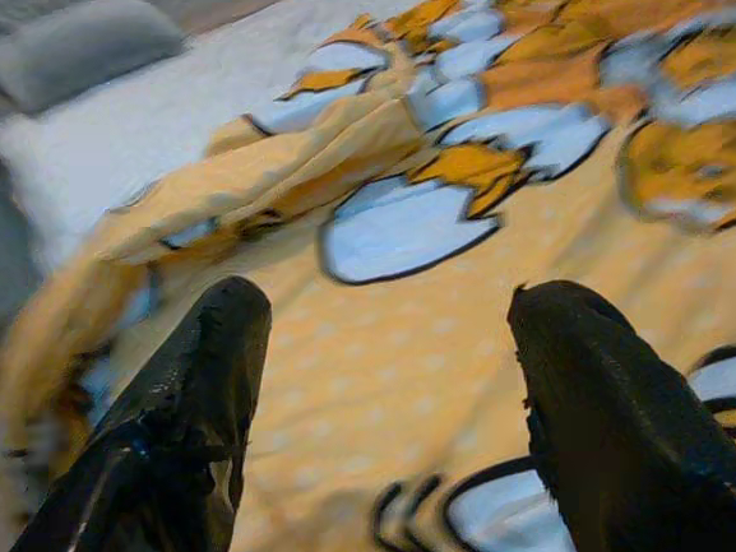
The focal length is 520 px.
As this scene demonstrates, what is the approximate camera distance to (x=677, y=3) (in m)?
0.544

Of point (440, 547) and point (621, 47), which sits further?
point (621, 47)

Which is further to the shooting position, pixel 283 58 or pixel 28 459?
pixel 283 58

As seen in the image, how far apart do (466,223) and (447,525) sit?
0.650 ft

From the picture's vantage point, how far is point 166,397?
0.209 ft

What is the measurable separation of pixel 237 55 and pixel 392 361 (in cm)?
98.8

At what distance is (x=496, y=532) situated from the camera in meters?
0.199

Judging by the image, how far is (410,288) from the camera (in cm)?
31.9

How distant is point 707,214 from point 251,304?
11.38 inches

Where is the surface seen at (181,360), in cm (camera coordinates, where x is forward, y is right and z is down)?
(7.0, -2.5, 1.1)

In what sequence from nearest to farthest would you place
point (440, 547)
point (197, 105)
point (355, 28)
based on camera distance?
1. point (440, 547)
2. point (355, 28)
3. point (197, 105)

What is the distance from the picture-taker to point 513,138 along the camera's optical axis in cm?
41.3

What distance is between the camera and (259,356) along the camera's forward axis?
0.096 meters

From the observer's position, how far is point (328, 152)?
0.385m

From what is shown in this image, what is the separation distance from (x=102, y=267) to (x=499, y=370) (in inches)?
10.58

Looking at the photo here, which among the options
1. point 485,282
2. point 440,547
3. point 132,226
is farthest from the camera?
point 132,226

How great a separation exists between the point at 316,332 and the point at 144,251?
0.458 ft

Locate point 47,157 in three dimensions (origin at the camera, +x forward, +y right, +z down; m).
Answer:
(0.882, -0.564, -0.209)

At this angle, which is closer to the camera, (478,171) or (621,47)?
(478,171)

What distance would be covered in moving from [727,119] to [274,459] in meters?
0.364

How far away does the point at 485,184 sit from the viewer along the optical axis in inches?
14.79

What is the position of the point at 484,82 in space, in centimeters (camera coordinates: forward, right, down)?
(51.8, 11.7, -19.6)

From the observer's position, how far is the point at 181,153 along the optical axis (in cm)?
68.5
